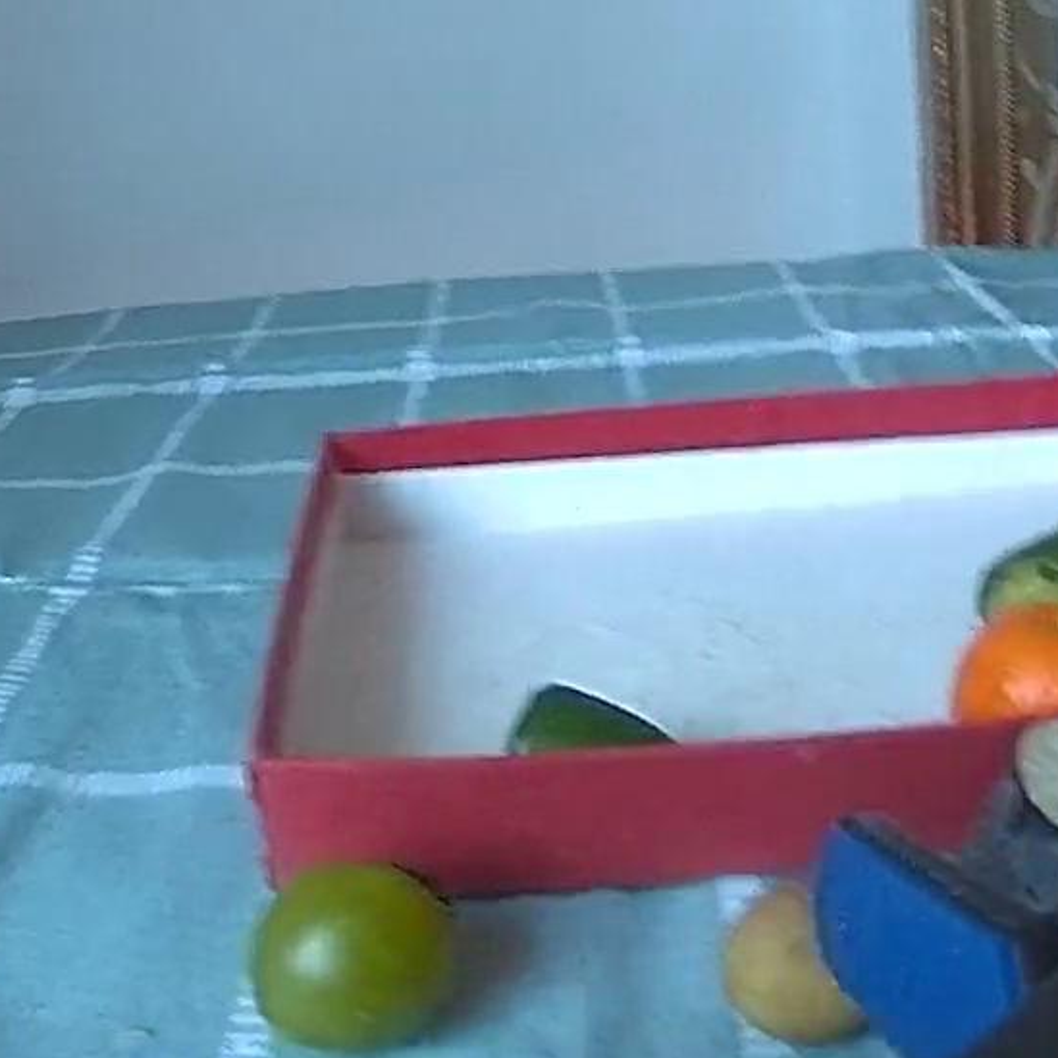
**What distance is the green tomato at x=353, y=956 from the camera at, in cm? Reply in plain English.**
Maybe 22.3 cm.

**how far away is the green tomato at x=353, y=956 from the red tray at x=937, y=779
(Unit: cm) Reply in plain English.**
Best guess: 11.2 cm.

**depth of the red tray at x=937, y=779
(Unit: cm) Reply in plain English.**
I'd say 24.9 cm.

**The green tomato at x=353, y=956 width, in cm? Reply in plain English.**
Somewhere near 3.4 cm.

